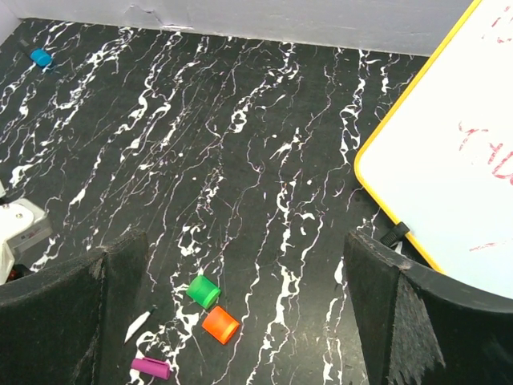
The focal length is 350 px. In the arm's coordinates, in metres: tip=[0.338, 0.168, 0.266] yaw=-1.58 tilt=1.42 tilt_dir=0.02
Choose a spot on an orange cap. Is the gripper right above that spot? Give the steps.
Orange cap: at (220, 324)
Where the gripper would land: (293, 336)
Offset right in the image: about -0.075 m
Offset up in the image: about 0.012 m
Image right, in the arm's axes = (cos(yaw), sin(yaw)) = (cos(-1.58), sin(-1.58)) = (-0.009, -1.000)
Image up, in the arm's axes = (-sin(yaw), cos(yaw)) = (1.000, -0.009)
Move = offset right * image right + offset up * image up = -0.075 * (-0.009, -1.000) + 0.012 * (1.000, -0.009) = (0.013, 0.075) m
Goal = tip + move = (0.338, 0.168) + (0.013, 0.075) = (0.351, 0.243) m
Distance to move = sqrt(0.013^2 + 0.075^2) = 0.076 m
Lined up (within 0.02 m)? 0.076 >= 0.02, so no
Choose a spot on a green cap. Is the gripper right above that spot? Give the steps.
Green cap: at (203, 290)
Where the gripper would land: (293, 336)
Offset right in the image: about -0.095 m
Offset up in the image: about 0.048 m
Image right, in the arm's axes = (cos(yaw), sin(yaw)) = (cos(-1.58), sin(-1.58)) = (-0.009, -1.000)
Image up, in the arm's axes = (-sin(yaw), cos(yaw)) = (1.000, -0.009)
Move = offset right * image right + offset up * image up = -0.095 * (-0.009, -1.000) + 0.048 * (1.000, -0.009) = (0.049, 0.095) m
Goal = tip + move = (0.338, 0.168) + (0.049, 0.095) = (0.387, 0.263) m
Distance to move = sqrt(0.049^2 + 0.095^2) = 0.107 m
Lined up (within 0.02 m)? 0.107 >= 0.02, so no
